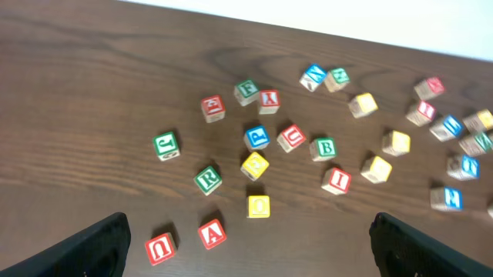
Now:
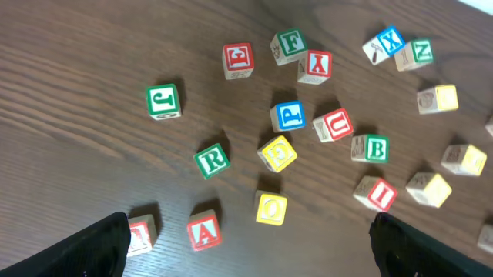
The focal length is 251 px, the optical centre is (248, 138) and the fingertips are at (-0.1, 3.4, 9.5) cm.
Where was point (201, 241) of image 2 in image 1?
[211, 241]
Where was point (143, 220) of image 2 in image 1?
[164, 233]
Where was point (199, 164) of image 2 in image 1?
[198, 183]
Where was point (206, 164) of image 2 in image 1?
[204, 182]
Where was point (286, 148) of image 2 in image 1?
[260, 160]
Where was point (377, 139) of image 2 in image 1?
[325, 140]
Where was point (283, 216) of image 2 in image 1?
[268, 210]
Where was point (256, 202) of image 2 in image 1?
[247, 205]
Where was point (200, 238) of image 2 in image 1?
[209, 238]
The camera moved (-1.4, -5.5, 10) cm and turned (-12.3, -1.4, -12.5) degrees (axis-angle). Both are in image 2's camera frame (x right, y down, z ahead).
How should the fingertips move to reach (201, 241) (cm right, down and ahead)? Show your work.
Same point in image 1: (211, 241)
Lens distortion: small
With the camera's turn undone = (211, 241) rotated by (12.3, 1.4, 12.5) degrees = (205, 173)
Disparity in y = 173 - 241 = -68 px
Pixels from centre = 173 - 138 = 35 px
Depth = (focal length * move down - pixels from centre * move ahead) / disparity = (251 * (-5.5) - 35 * 10) / (-68) = (-1380.5 - 350) / (-68) = -1730.5 / (-68) = 25.4 cm
Right of the camera = (x - centre x) * depth / focal length = (201 - 248) * 25.4 / 251 = -4.8 cm
Down from the camera = (y - centre y) * depth / focal length = (241 - 138) * 25.4 / 251 = 10.4 cm
From the fingertips = (right, down, depth) - fingertips = (-4.8, 10.4, 25.4) - (-0.1, 3.4, 9.5) = (-4.7, 7.0, 15.9) cm
If I closed now, would that point be between the fingertips? no
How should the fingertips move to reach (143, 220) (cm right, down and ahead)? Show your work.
Same point in image 1: (164, 233)
Lens distortion: small
With the camera's turn undone = (164, 233) rotated by (12.3, 1.4, 12.5) degrees = (163, 157)
Disparity in y = 157 - 220 = -63 px
Pixels from centre = 157 - 138 = 19 px
Depth = (focal length * move down - pixels from centre * move ahead) / disparity = (251 * (-5.5) - 19 * 10) / (-63) = (-1380.5 - 190) / (-63) = -1570.5 / (-63) = 24.9 cm
Right of the camera = (x - centre x) * depth / focal length = (143 - 248) * 24.9 / 251 = -10.4 cm
Down from the camera = (y - centre y) * depth / focal length = (220 - 138) * 24.9 / 251 = 8.1 cm
From the fingertips = (right, down, depth) - fingertips = (-10.4, 8.1, 24.9) - (-0.1, 3.4, 9.5) = (-10.3, 4.7, 15.4) cm
If I closed now, would that point be between the fingertips? no
